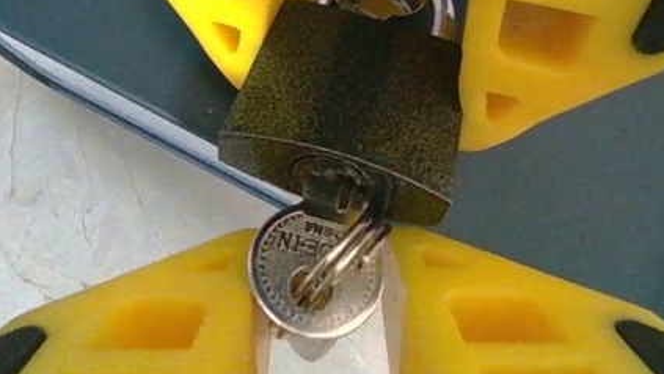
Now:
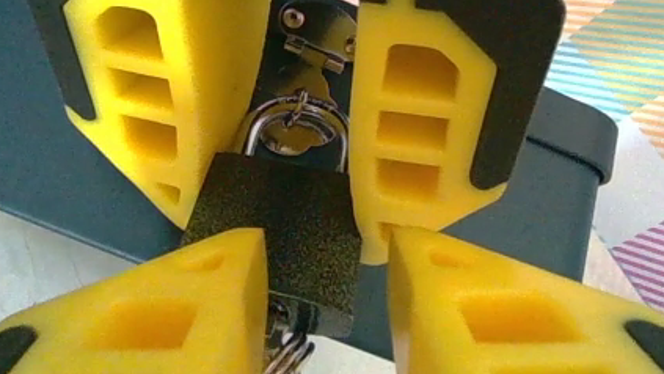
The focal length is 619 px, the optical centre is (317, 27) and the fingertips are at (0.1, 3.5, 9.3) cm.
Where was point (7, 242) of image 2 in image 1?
[61, 145]
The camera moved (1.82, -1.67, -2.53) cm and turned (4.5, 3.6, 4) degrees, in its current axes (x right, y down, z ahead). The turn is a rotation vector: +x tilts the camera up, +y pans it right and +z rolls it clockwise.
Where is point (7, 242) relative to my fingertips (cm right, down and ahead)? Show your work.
Match in image 1: (61, 145)
Lens distortion: small
Without the rotation = (61, 145) rotated by (-4.5, -3.6, -4) degrees = (20, 220)
Shift in y = 220 - 242 = -22 px
Pixels from centre = 220 - 27 = 193 px
Depth = (focal length * move down - pixels from centre * move ahead) / shift = (619 * (-1.67) - 193 * (-2.53)) / (-22) = (-1033.73 - (-488.29)) / (-22) = -545.44 / (-22) = 24.8 cm
Right of the camera ~ -12.6 cm
Down from the camera ~ 8.8 cm
Offset = (right, down, depth) - fingertips = (-12.6, 8.8, 24.8) - (0.1, 3.5, 9.3) = (-12.7, 5.3, 15.5) cm
If I closed now, would that point be between the fingertips? no
